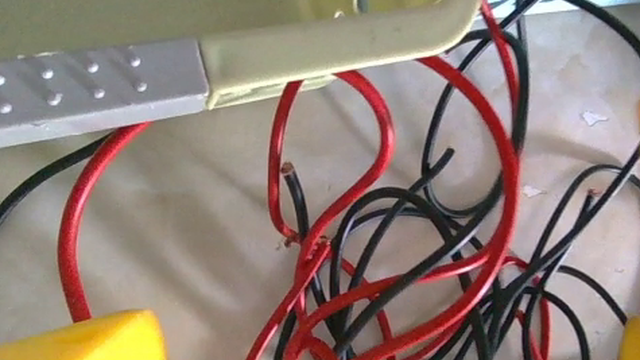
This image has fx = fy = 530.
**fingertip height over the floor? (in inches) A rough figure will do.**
3 inches

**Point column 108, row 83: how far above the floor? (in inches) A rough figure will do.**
3 inches

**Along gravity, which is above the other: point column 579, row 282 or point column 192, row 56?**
point column 192, row 56

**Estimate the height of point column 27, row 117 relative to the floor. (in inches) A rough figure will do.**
3 inches

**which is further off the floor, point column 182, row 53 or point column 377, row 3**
point column 182, row 53

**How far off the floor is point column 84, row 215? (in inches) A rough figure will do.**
0 inches

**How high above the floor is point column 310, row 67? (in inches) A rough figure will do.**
3 inches

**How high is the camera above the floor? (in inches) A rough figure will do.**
7 inches

